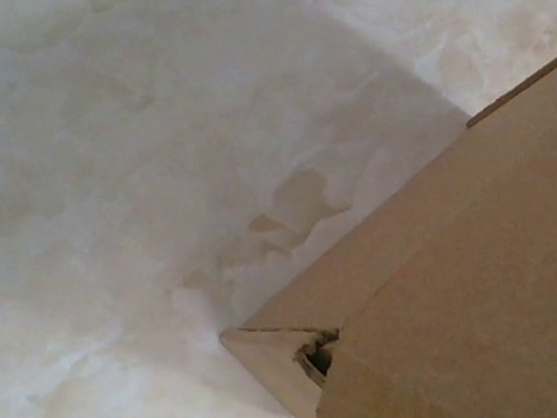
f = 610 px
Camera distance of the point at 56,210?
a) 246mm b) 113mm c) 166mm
a) 246mm

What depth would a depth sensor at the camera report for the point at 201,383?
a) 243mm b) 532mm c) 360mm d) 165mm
a) 243mm

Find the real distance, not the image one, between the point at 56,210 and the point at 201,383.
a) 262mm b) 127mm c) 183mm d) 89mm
d) 89mm

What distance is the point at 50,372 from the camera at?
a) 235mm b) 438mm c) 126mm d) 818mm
a) 235mm

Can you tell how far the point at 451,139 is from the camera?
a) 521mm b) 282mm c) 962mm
b) 282mm

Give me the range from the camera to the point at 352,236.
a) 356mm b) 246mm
b) 246mm

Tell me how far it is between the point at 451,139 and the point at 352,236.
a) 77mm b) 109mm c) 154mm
a) 77mm

